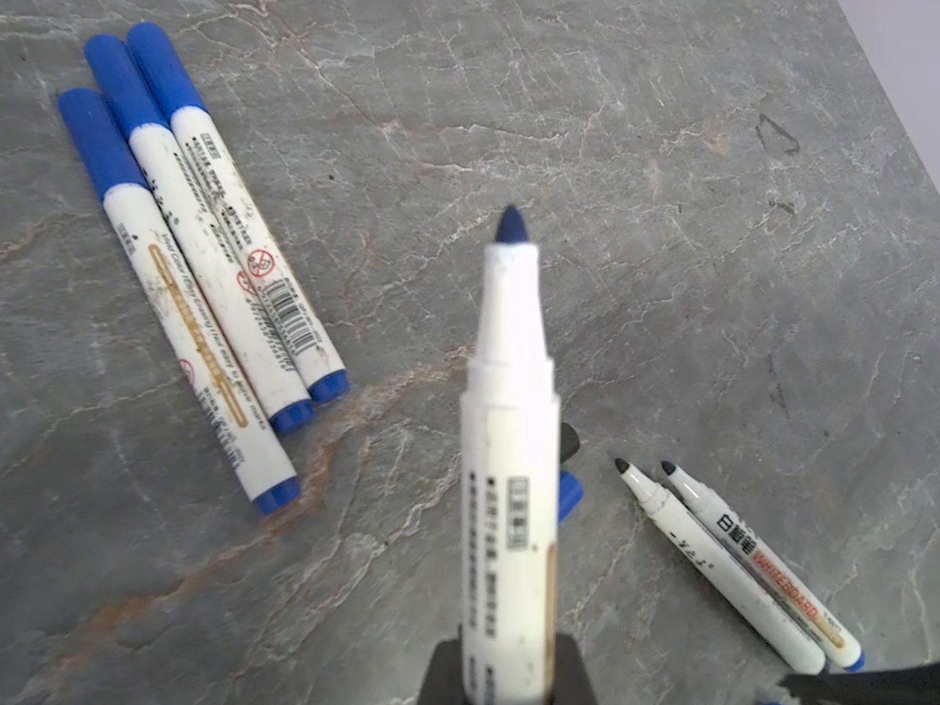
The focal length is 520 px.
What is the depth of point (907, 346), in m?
0.365
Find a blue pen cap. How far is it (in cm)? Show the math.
Pixel: (107, 51)
Endpoints: (96, 35), (142, 124)
Apparent span = sqrt((142 - 96)^2 + (124 - 35)^2) = 100 px
Actual span ≈ 3.3 cm
Distance = focal length * actual span / apparent span = 520 * 3.3 / 100 = 17.2 cm
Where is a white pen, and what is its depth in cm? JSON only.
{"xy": [661, 504], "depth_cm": 21.2}
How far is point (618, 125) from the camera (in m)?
0.297
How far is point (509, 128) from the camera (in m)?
0.257
